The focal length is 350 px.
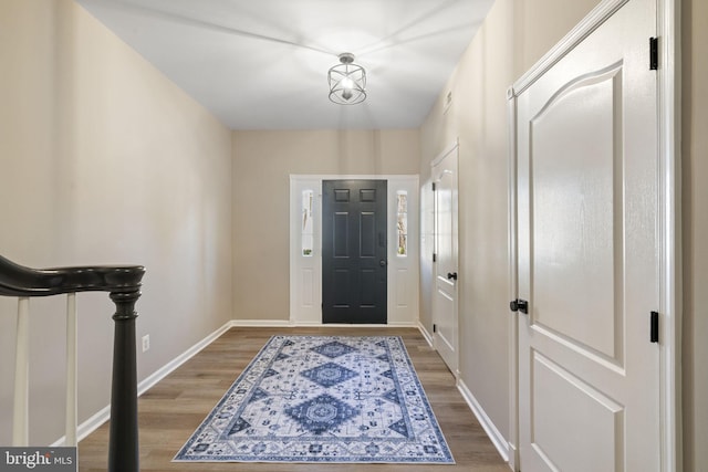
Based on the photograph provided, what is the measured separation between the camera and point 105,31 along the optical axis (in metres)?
2.42

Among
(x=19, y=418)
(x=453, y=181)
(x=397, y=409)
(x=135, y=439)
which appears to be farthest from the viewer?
(x=453, y=181)

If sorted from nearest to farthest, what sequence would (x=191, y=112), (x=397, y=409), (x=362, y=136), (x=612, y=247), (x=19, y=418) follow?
1. (x=19, y=418)
2. (x=612, y=247)
3. (x=397, y=409)
4. (x=191, y=112)
5. (x=362, y=136)

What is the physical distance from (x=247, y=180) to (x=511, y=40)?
3.68 metres

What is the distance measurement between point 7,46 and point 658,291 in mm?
2892

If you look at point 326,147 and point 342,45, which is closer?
point 342,45

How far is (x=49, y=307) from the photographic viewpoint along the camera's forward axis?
76.0 inches

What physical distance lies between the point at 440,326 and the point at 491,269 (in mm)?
1517

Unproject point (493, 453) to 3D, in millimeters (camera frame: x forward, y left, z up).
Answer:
(1988, -804, -1253)

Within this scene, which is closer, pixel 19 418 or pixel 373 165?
pixel 19 418

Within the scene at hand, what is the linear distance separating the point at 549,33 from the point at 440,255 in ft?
7.40

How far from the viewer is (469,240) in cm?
263

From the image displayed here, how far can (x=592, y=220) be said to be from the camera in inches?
50.0

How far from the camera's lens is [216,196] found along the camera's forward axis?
169 inches

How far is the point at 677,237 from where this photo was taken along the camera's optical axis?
3.06 ft

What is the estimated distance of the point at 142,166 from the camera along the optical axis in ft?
9.21

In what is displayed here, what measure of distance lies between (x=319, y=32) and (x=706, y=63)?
222 centimetres

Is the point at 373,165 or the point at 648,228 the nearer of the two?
the point at 648,228

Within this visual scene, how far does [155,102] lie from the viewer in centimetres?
301

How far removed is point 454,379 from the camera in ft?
9.82

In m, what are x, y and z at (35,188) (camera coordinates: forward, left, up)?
(1.87, 1.72, 0.26)

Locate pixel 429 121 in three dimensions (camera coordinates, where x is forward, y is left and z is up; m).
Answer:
(4.07, -0.89, 1.35)

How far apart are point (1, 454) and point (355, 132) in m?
4.45
